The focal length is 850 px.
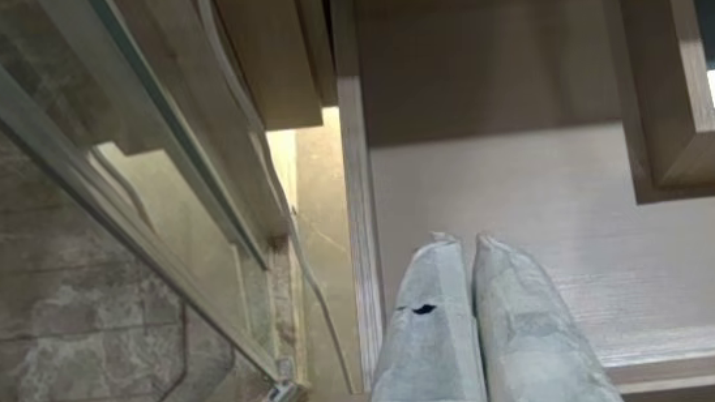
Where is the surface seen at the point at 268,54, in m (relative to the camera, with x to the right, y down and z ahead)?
(-0.066, -0.103, 0.616)

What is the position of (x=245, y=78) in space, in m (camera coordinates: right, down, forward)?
(-0.085, -0.089, 0.641)

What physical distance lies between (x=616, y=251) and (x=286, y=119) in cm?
28.4

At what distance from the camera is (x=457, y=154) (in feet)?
2.212

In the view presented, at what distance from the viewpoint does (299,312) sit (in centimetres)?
80.6

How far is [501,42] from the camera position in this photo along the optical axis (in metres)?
0.704

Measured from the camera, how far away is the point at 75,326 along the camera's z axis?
0.786 m

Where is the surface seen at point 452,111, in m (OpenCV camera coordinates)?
(0.072, -0.071, 0.686)

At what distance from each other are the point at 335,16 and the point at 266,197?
0.613 ft

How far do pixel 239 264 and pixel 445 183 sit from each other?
17.7cm

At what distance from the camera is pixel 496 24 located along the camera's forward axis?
27.90 inches

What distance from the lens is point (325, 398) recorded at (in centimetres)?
78.7

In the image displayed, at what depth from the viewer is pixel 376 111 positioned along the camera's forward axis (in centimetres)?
68.5

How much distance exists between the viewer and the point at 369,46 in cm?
70.2

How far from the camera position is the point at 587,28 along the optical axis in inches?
27.61
